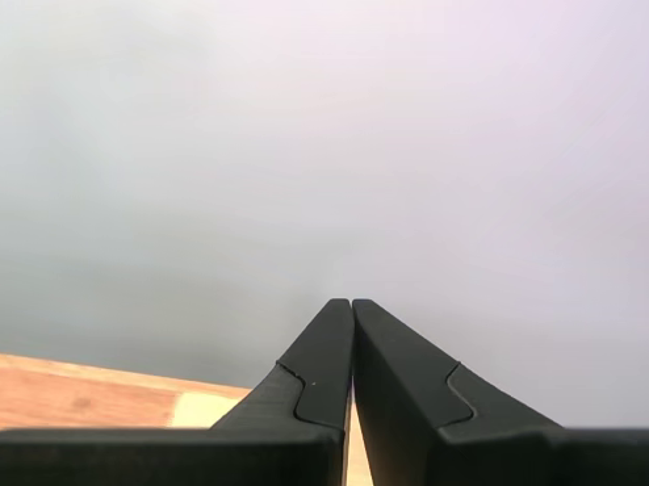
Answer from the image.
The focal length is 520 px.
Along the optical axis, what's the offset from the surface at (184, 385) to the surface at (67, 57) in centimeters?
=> 12.7 cm
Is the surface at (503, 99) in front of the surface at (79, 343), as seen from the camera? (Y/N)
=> Y
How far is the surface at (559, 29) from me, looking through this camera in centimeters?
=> 54.6 cm
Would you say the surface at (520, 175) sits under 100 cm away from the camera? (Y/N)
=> Y
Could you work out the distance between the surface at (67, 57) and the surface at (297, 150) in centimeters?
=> 28.3 cm
